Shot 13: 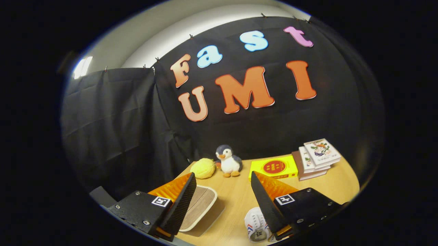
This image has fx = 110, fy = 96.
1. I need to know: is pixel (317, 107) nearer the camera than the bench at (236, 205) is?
No.
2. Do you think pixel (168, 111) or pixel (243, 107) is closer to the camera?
Pixel (243, 107).
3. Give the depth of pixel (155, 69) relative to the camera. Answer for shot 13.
Approximately 1097 mm.
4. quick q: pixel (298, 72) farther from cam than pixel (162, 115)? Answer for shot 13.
No.
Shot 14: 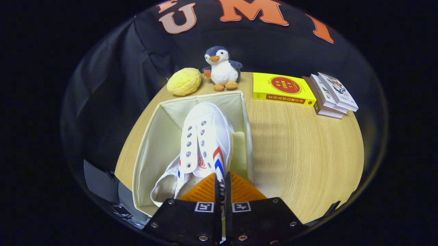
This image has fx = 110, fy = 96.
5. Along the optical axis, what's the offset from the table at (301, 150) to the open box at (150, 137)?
Approximately -75 mm.
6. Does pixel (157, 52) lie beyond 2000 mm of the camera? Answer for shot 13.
No.
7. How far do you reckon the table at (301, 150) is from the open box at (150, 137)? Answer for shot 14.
Approximately 385 mm.
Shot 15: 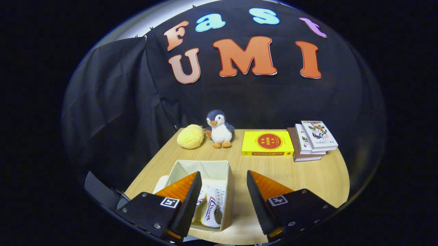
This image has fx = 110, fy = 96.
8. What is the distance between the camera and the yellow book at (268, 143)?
Approximately 535 mm.
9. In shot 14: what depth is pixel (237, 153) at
Approximately 285 mm.
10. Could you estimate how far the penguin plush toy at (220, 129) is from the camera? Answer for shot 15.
Approximately 602 mm.
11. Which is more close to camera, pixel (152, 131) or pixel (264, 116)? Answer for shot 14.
Pixel (152, 131).
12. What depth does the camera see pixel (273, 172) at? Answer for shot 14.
Approximately 248 mm.
